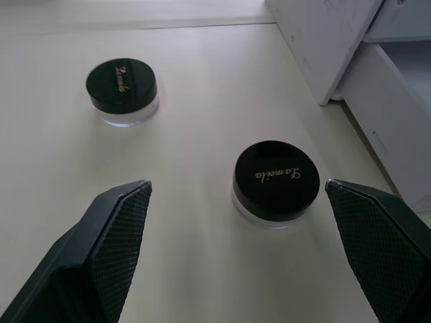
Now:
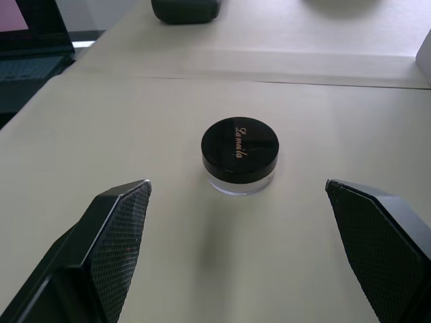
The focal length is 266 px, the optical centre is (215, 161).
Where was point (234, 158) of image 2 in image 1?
[117, 92]
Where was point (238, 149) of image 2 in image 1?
[120, 84]
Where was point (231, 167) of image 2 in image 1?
[116, 100]
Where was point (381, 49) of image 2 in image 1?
out of view
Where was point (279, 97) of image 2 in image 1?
[157, 42]
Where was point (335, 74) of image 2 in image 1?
[204, 16]
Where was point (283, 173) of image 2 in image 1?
[166, 103]
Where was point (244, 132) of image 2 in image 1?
[124, 70]
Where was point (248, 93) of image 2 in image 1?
[128, 41]
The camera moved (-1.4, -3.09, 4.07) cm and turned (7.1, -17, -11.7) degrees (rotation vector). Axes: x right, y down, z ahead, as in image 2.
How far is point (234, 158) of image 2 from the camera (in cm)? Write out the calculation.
In image 1: (117, 92)
Lens distortion: small
Without the rotation = (117, 92) rotated by (-7.1, 17, 11.7) degrees = (212, 120)
Disparity in y = 120 − 158 = -38 px
Pixels from centre = 120 − 161 = -41 px
Depth = (focal length × move down − pixels from centre × move ahead) ÷ disparity = (266 × (-3.09) − (-41) × 4.07) ÷ (-38) = (-821.94 − (-166.87)) ÷ (-38) = -655.07 ÷ (-38) = 17.2 cm
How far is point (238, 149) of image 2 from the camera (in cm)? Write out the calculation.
In image 1: (120, 84)
Lens distortion: small
Without the rotation = (120, 84) rotated by (-7.1, 17, 11.7) degrees = (216, 113)
Disparity in y = 113 − 149 = -36 px
Pixels from centre = 113 − 161 = -48 px
Depth = (focal length × move down − pixels from centre × move ahead) ÷ disparity = (266 × (-3.09) − (-48) × 4.07) ÷ (-36) = (-821.94 − (-195.36)) ÷ (-36) = -626.58 ÷ (-36) = 17.4 cm
